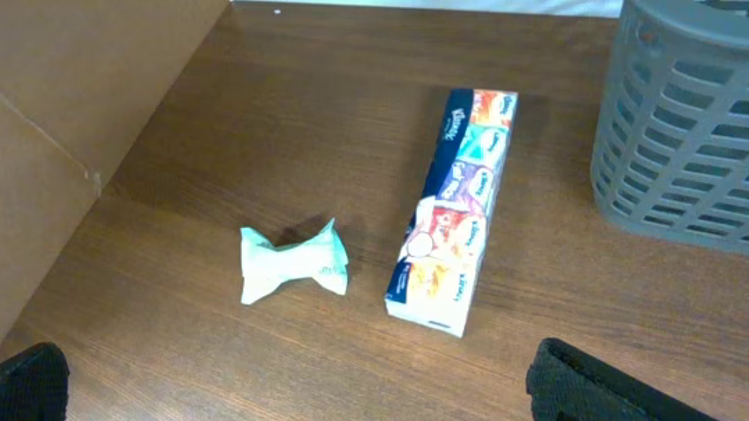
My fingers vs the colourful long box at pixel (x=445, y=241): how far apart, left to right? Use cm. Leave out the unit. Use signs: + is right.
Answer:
+12.5
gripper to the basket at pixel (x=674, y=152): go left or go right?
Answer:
right
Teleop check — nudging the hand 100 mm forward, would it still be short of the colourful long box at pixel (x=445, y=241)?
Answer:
Yep
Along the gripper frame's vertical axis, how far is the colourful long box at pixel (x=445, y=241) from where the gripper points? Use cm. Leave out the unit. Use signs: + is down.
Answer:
+14.3
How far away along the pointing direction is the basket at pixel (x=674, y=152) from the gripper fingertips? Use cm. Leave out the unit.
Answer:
21.8
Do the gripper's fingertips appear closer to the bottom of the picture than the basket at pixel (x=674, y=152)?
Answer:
Yep
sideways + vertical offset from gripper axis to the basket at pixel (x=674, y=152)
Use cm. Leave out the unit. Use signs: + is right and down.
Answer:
[+24.6, +2.7]
